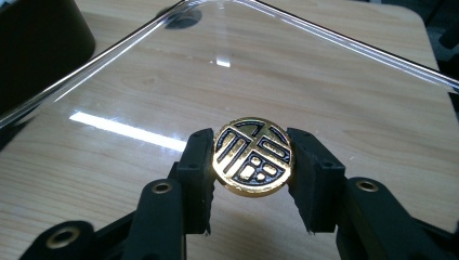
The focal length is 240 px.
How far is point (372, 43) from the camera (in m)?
0.23
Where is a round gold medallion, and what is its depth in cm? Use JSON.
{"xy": [252, 159], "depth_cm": 8.5}
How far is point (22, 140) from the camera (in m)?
0.16
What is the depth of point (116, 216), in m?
0.14
